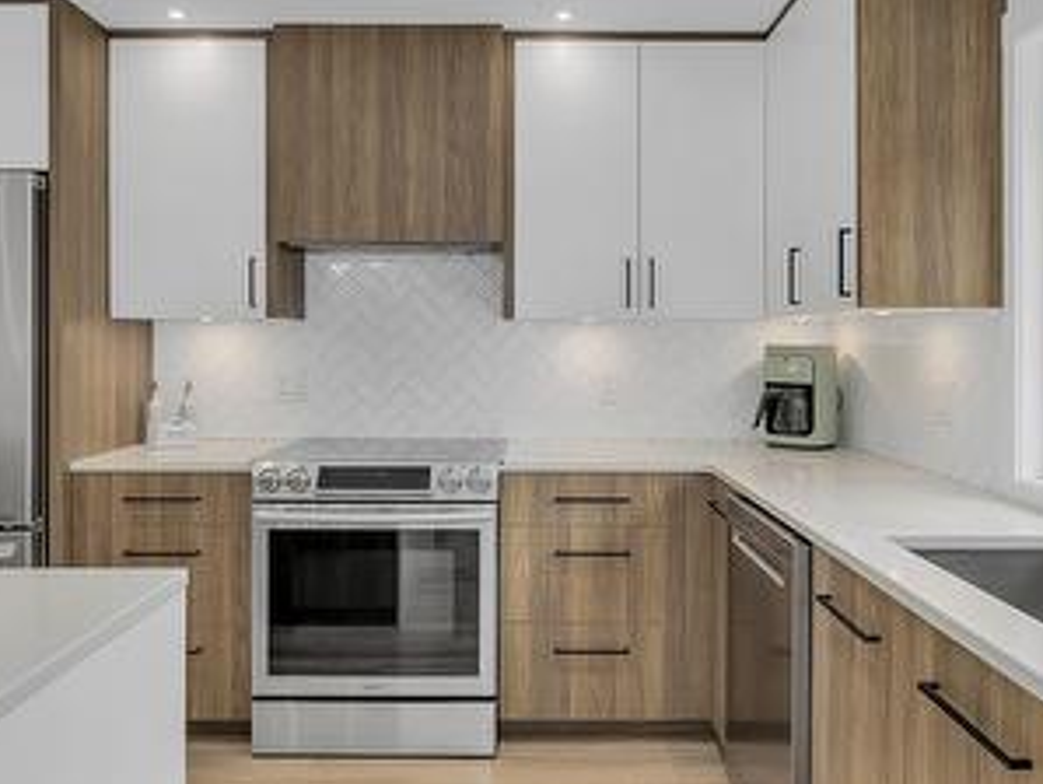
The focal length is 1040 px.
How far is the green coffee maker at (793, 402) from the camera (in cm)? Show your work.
Edge pixels: (797, 344), (797, 448)
Actual span ≈ 36.8 cm
Span in pixels = 448 − 344 = 104 px
Depth = focal length × actual span ÷ span in pixels = 1040 × 36.8 ÷ 104 = 368.0 cm
